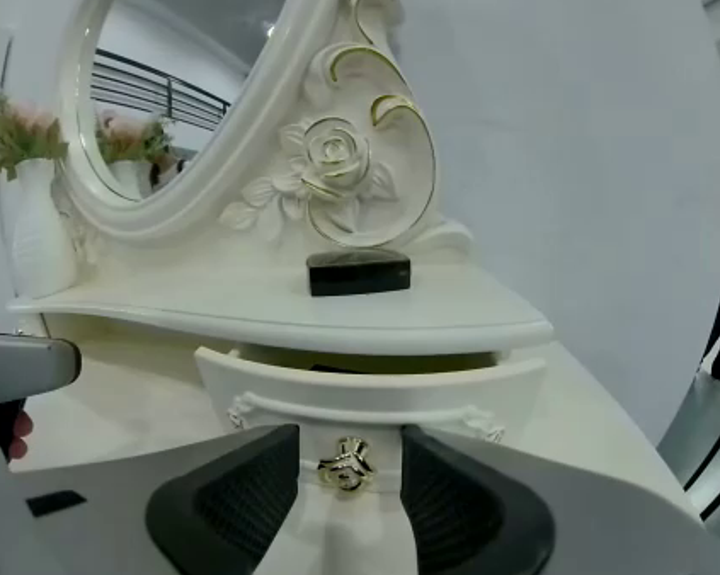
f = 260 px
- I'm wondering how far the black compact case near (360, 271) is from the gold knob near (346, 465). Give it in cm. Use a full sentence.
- A string stretched from the gold knob near (346, 465) to the black compact case near (360, 271) would measure 10.4cm.
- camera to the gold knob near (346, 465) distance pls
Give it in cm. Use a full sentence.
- From where the picture was taken, the gold knob near (346, 465) is about 10.0cm away.
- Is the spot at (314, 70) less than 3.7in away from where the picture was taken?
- No.
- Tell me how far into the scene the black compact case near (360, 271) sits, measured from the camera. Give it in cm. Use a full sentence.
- The black compact case near (360, 271) lies at roughly 15.3cm from the camera.
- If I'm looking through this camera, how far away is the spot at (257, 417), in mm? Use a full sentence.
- The spot at (257, 417) lies at roughly 103mm from the camera.
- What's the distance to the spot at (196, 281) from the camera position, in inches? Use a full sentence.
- The distance from the camera to the spot at (196, 281) is 8.9in.
